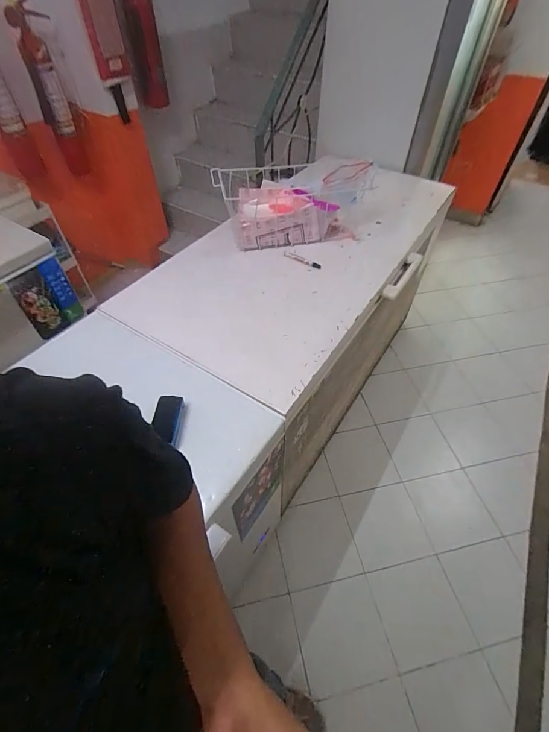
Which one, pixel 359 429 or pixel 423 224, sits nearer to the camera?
pixel 423 224

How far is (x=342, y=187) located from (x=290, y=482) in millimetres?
1040

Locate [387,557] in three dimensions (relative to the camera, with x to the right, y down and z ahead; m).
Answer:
(0.448, 0.758, 1.395)

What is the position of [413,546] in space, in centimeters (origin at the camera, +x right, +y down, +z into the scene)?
(55.8, 72.5, 141.4)

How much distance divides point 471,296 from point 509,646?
74.55 inches

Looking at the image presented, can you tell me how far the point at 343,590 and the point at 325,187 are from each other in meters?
1.46

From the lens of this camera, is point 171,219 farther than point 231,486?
Yes

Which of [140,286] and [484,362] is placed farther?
[484,362]

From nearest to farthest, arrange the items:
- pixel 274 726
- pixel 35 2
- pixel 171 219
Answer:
1. pixel 274 726
2. pixel 35 2
3. pixel 171 219

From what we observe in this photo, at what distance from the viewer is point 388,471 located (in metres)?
1.61

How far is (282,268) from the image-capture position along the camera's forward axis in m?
1.19

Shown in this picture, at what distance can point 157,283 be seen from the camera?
44.56 inches

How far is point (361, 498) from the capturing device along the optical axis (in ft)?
5.02

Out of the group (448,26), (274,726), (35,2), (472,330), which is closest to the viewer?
(274,726)

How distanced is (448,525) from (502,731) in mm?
593

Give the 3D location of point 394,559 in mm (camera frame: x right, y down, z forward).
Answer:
(473, 763, 1390)

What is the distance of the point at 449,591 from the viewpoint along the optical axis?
130.6cm

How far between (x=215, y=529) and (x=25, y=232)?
137.0 cm

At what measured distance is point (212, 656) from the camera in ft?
1.07

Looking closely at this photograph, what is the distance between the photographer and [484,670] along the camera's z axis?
3.698ft

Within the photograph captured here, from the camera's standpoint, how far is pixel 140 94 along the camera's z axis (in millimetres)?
2228

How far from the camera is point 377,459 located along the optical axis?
1.65 m

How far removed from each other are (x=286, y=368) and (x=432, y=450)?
113.2 cm
